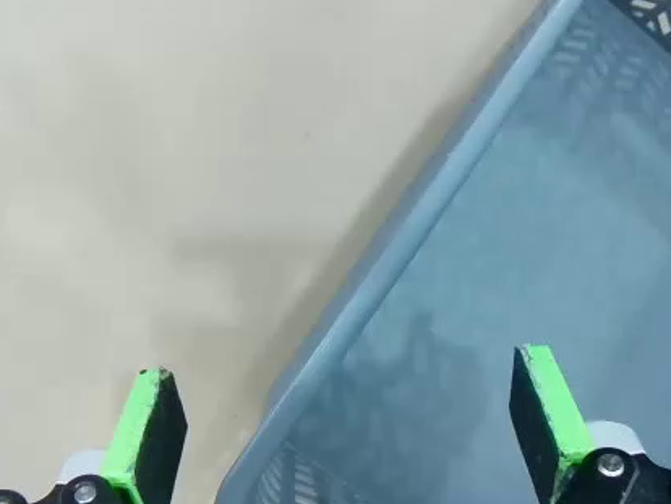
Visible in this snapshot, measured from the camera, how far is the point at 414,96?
0.26 metres

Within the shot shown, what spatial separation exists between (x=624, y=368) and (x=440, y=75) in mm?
169

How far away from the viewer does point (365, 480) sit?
0.804 ft

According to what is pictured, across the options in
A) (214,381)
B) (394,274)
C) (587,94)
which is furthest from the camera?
(587,94)

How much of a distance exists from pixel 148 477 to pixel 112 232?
15.9cm

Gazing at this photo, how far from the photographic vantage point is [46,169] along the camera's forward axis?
23.9cm

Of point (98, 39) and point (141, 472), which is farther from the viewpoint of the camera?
point (98, 39)

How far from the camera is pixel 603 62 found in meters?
0.27

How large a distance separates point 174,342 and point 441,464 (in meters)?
0.13

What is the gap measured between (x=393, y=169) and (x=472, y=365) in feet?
0.31

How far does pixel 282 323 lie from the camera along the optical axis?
24.8 cm

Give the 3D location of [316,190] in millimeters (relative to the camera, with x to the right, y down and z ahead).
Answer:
(-8, -26, 254)

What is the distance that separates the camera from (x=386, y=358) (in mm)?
250

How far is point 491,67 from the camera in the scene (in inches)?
10.57

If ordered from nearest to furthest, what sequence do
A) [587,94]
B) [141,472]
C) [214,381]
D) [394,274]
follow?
[141,472] < [394,274] < [214,381] < [587,94]

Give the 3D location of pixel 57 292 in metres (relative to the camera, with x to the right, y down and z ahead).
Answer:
(-0.120, 0.018, 0.236)

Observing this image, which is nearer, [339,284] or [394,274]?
[394,274]

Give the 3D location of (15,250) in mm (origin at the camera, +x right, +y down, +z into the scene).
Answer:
(-141, 1, 235)

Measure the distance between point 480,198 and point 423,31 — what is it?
8.4cm

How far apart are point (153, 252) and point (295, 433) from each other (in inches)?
3.82

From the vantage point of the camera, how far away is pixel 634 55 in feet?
0.90

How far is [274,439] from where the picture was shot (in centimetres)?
12.3

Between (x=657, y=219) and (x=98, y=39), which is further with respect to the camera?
(x=657, y=219)
